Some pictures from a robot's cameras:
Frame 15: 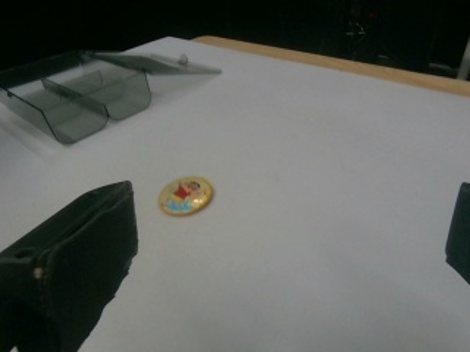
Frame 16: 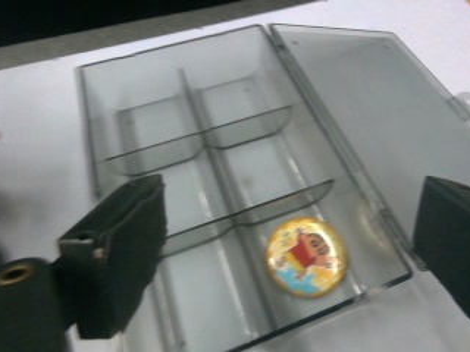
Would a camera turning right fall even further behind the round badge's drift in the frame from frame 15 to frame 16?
no

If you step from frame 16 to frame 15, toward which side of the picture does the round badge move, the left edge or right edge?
left edge

